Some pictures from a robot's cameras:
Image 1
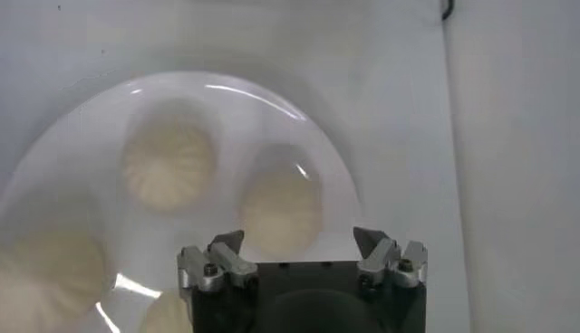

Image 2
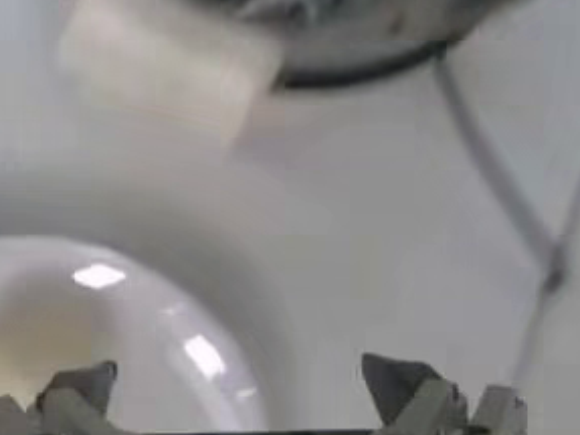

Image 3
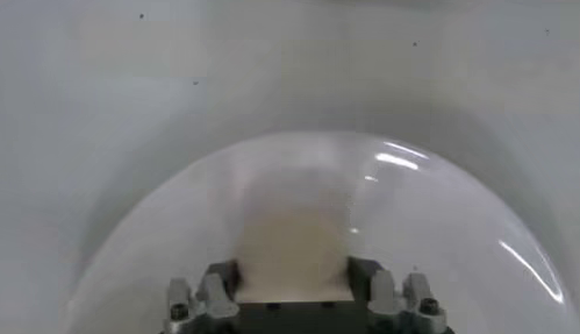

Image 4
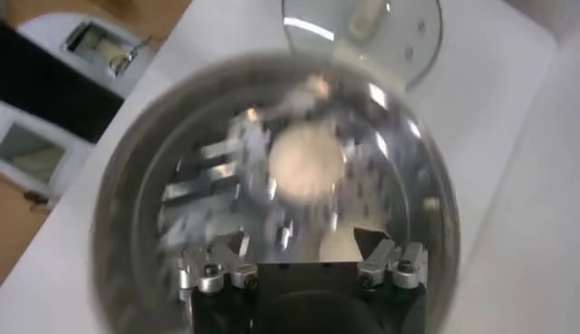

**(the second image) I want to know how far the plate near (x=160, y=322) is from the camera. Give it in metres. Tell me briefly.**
Looks like 0.44 m.

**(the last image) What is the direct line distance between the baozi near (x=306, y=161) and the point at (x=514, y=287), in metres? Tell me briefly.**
Roughly 0.47 m in a straight line.

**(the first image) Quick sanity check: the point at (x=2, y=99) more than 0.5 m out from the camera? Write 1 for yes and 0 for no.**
0

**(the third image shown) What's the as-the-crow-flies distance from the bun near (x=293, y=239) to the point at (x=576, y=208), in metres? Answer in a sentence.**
That's roughly 0.21 m.

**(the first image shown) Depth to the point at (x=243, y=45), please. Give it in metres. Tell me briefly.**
Somewhere near 0.33 m.

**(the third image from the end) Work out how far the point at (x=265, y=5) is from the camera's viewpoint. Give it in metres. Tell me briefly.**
0.33 m.

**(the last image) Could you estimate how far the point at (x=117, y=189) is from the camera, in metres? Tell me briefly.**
Roughly 0.23 m.

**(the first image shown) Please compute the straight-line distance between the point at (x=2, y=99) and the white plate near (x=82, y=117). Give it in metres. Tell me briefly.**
About 0.08 m.

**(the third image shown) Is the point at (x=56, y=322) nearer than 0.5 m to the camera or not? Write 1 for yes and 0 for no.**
1

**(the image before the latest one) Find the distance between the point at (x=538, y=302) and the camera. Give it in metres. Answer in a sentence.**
It's about 0.25 m away.

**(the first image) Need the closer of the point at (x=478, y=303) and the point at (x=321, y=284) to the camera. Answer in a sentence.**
The point at (x=321, y=284) is in front.

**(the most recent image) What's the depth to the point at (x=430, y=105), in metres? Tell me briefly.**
Maybe 0.51 m.

